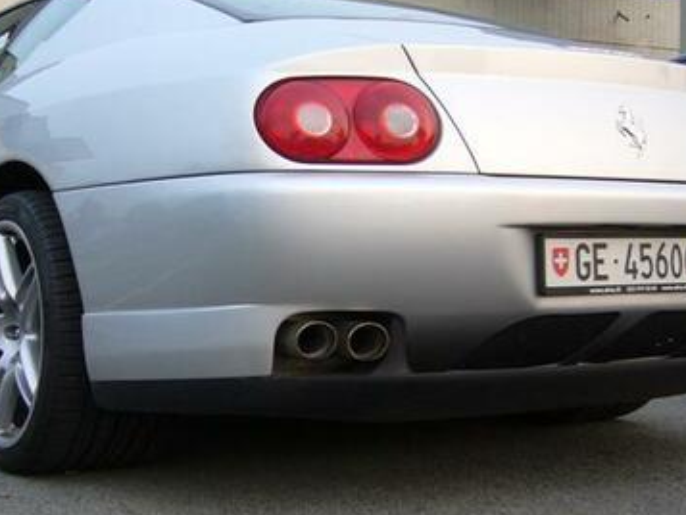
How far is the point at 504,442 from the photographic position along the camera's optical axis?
12.8ft

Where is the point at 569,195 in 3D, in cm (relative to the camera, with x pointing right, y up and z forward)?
(51, 14, 286)

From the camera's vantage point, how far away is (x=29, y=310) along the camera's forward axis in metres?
3.29

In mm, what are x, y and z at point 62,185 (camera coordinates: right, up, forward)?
(-713, 183, 3129)

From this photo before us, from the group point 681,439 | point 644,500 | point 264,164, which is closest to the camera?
point 264,164

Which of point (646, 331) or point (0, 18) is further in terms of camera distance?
point (0, 18)

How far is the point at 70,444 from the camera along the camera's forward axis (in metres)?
3.17

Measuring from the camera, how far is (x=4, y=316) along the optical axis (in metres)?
3.41

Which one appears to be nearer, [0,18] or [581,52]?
[581,52]

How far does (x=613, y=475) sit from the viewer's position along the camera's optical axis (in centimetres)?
348

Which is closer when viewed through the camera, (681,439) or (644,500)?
(644,500)

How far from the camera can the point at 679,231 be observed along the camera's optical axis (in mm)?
3056

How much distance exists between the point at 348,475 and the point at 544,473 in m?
0.54

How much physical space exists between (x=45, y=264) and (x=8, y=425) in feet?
1.77

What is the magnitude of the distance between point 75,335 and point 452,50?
115cm

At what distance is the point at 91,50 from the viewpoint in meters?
3.36

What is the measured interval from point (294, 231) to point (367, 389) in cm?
40

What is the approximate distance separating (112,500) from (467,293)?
106 centimetres

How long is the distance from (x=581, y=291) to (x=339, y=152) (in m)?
0.64

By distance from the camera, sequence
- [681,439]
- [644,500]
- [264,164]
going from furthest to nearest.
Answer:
[681,439], [644,500], [264,164]

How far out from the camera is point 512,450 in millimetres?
3779

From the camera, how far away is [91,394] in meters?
3.09

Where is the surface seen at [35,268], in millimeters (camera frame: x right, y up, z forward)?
(-793, -28, 3176)
